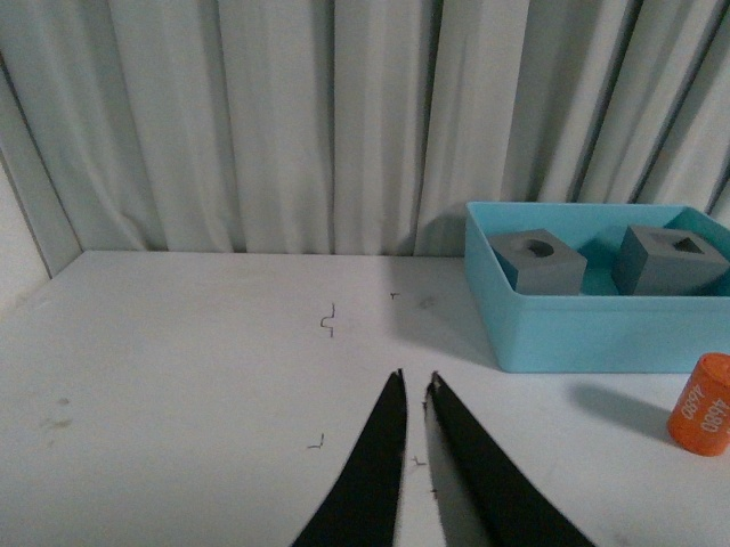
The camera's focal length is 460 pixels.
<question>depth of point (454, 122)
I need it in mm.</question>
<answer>About 561 millimeters from the camera.</answer>
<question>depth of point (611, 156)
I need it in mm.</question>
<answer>About 594 millimeters from the camera.</answer>
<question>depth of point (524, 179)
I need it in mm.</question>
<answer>About 634 millimeters from the camera.</answer>
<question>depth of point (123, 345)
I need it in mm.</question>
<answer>About 513 millimeters from the camera.</answer>
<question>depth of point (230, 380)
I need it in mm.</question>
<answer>About 472 millimeters from the camera.</answer>
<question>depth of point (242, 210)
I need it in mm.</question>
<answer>About 645 millimeters from the camera.</answer>
